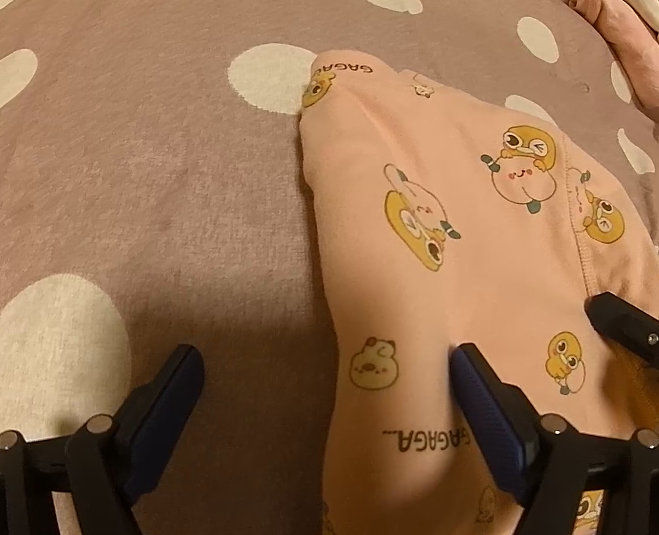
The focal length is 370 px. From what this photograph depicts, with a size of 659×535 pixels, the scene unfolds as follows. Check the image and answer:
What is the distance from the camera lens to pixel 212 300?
0.121 m

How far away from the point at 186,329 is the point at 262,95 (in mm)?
126

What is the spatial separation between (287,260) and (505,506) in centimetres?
11.6

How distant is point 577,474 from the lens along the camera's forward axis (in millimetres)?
52

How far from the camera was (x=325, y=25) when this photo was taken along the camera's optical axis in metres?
0.223

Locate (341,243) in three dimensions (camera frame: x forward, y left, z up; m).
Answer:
(0.111, -0.004, 0.007)

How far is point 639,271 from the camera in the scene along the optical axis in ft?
0.436

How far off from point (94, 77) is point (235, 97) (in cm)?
8.6

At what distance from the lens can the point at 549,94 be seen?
278mm

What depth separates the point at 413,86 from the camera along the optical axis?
0.513 feet

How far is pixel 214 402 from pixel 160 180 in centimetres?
9.0

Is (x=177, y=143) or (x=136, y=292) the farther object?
(x=177, y=143)

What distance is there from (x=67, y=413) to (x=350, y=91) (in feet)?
0.543

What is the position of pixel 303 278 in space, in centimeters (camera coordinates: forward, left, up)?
(13.4, 0.9, -0.4)

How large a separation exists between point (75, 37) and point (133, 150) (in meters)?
0.132

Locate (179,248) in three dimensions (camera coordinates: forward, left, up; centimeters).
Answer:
(12.6, 5.5, 0.7)

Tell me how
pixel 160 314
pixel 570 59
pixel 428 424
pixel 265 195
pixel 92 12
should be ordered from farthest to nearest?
pixel 570 59 → pixel 92 12 → pixel 265 195 → pixel 160 314 → pixel 428 424

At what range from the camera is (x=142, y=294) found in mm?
115

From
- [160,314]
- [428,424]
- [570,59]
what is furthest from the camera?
[570,59]

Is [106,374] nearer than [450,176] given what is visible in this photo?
Yes

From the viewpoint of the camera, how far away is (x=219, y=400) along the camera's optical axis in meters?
0.108

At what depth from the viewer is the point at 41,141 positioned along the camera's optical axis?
127mm
